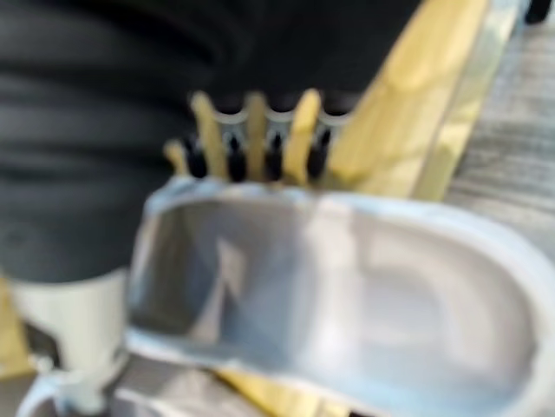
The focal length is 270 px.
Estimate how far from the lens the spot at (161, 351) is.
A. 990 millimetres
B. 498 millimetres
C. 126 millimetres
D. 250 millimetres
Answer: C
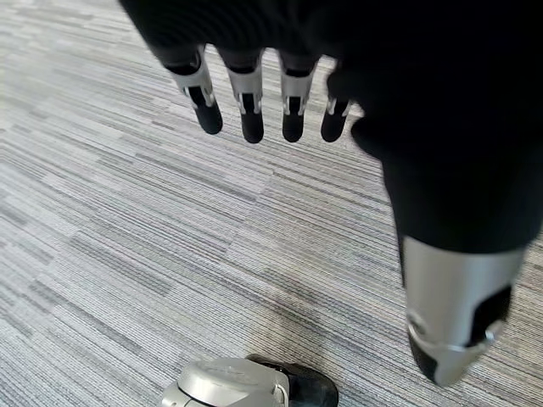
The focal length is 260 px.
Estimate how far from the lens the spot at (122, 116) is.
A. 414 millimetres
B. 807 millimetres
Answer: B
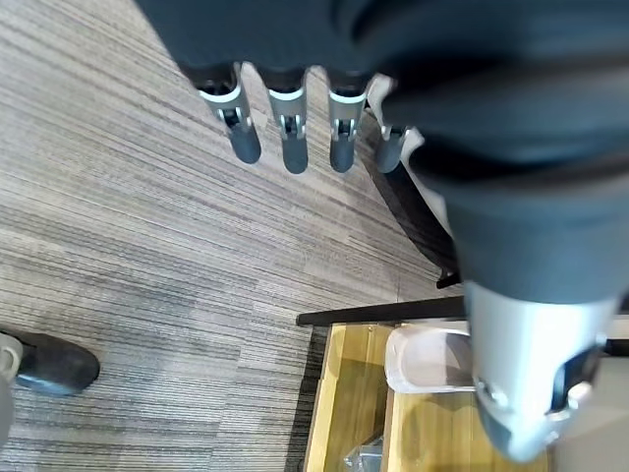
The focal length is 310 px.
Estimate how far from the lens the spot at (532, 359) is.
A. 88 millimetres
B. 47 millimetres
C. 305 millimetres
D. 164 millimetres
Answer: A
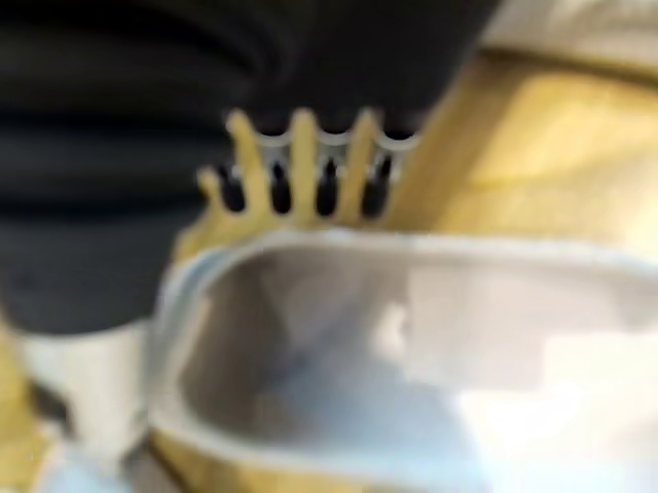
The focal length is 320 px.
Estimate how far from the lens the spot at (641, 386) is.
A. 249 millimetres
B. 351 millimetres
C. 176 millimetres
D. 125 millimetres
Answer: D
